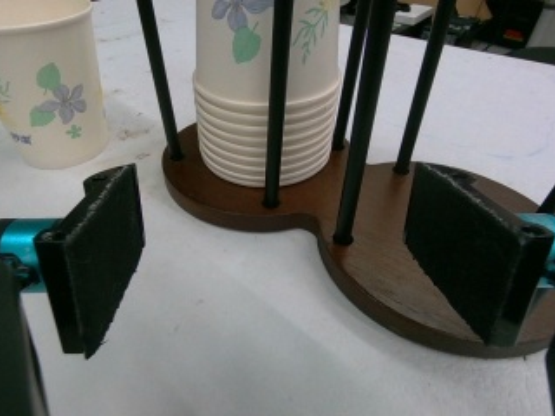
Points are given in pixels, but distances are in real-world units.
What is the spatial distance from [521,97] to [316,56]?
23.0 centimetres

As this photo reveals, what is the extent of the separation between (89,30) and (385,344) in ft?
0.66

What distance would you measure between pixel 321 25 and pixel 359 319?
0.12m

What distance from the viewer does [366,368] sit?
0.13m

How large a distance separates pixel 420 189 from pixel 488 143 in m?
0.18

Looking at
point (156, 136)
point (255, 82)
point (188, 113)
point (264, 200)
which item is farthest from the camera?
point (188, 113)

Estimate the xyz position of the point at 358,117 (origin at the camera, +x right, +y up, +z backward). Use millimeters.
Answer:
(26, 29, -124)

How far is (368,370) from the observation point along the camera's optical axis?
0.432ft

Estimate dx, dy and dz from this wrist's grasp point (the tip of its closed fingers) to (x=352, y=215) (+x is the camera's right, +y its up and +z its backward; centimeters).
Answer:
(3.0, 0.3, -3.8)

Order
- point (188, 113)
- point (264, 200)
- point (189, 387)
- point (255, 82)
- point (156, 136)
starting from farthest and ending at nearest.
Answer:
point (188, 113) → point (156, 136) → point (264, 200) → point (255, 82) → point (189, 387)

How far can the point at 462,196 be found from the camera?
8.6cm

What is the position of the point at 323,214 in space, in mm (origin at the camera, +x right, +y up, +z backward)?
(21, -3, -175)

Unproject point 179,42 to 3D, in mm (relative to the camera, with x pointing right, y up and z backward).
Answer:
(-106, 178, -396)

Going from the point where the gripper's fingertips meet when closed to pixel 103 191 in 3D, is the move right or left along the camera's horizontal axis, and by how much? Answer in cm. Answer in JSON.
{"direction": "left", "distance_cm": 3.9}

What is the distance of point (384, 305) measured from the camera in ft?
0.46

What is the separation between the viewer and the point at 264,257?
0.17 m

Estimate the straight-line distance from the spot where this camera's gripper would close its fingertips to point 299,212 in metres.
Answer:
0.06

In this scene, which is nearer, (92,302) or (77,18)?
(92,302)

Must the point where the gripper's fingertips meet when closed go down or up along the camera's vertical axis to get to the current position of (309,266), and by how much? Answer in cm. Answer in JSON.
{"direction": "down", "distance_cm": 1.9}

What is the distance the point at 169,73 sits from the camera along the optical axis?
1.075 feet

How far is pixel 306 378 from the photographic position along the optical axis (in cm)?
12.8

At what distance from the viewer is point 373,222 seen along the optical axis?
0.17 metres

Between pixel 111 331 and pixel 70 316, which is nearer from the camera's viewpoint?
pixel 70 316

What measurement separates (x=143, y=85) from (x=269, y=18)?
203 millimetres

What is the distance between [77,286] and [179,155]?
0.14 m

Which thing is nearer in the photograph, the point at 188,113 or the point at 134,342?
the point at 134,342

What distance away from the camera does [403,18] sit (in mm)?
1539
